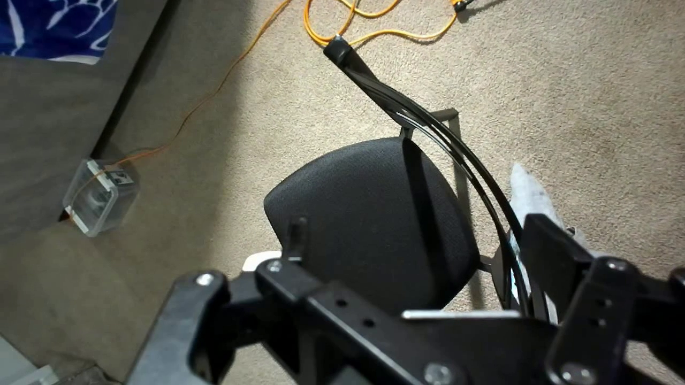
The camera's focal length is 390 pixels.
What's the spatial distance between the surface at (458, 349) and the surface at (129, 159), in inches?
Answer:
79.1 inches.
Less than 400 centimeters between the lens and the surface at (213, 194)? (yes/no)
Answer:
Yes.
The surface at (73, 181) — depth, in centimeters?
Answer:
169.2 centimeters.
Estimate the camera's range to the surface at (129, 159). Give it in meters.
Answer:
1.806 meters.
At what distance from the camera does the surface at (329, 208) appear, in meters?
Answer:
0.907 meters.
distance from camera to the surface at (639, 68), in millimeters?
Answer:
1022 millimeters.
